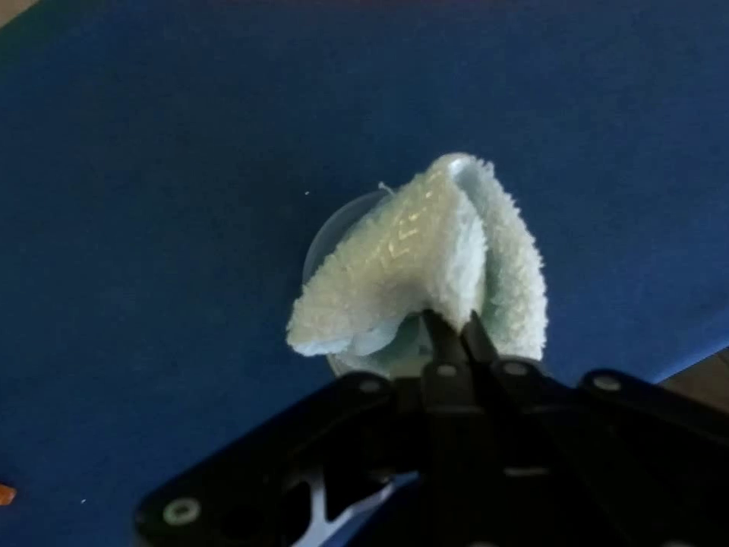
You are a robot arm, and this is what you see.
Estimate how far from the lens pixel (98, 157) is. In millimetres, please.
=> around 279 millimetres
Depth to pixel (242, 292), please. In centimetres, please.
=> around 30.3 centimetres
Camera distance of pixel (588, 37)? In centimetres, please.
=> around 28.2 centimetres
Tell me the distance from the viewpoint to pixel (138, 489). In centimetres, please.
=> around 32.7 centimetres
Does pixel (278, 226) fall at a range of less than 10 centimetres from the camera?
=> no
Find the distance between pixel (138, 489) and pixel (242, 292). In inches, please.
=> around 5.4 inches
